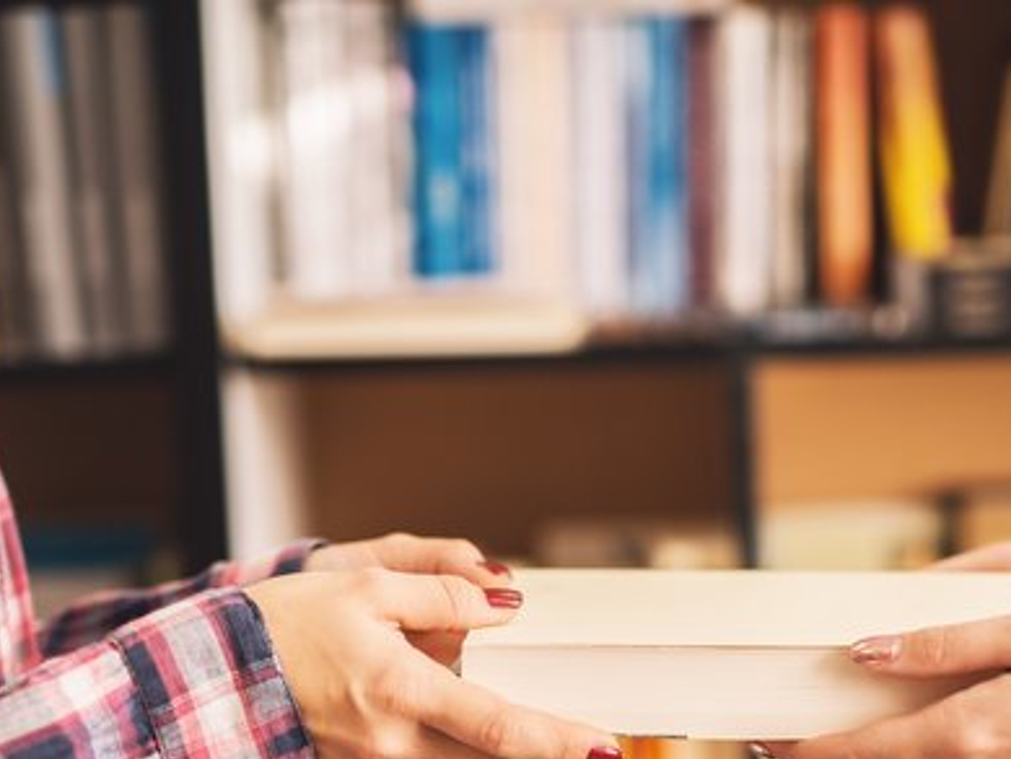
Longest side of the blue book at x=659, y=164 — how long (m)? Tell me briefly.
In real life, the blue book at x=659, y=164 is about 0.2 metres long.
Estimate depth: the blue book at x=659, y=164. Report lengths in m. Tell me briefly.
The z-distance from the camera to the blue book at x=659, y=164 is 1.6 metres.
